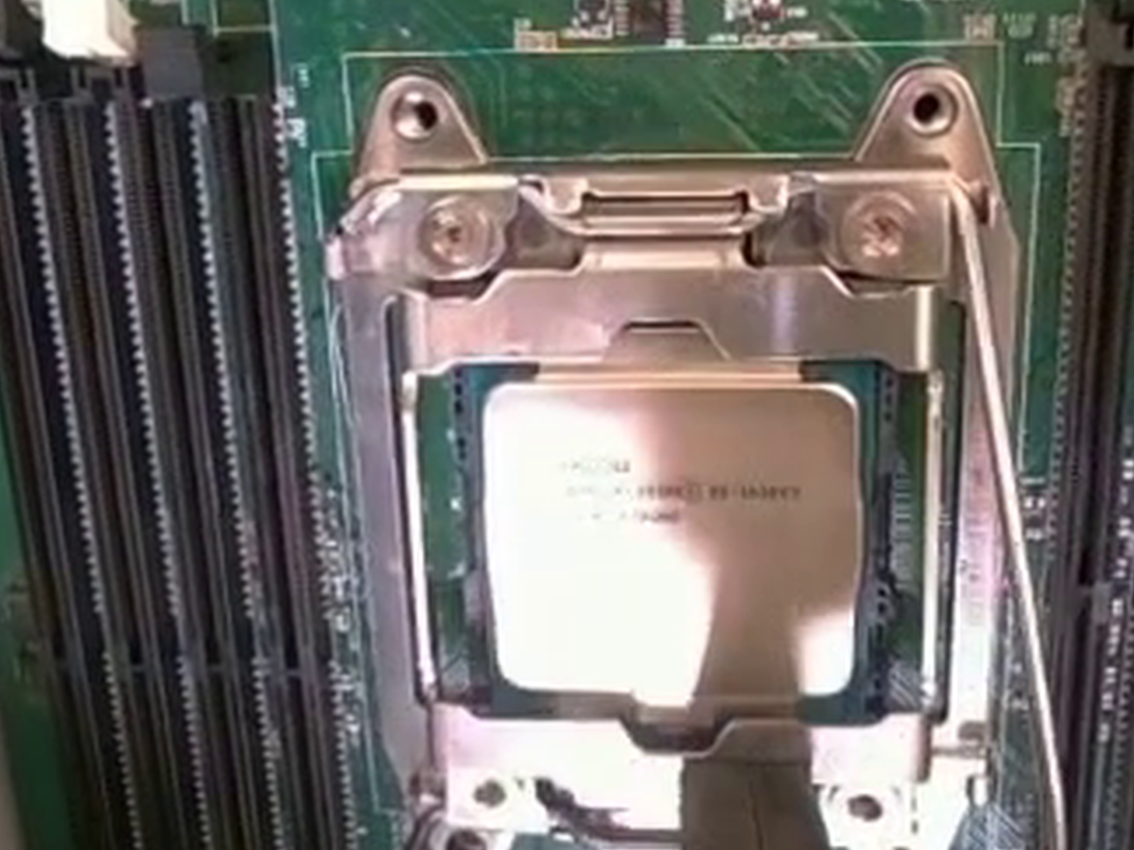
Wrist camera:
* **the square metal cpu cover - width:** 4.3 cm.
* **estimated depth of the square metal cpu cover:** 15.5 cm.
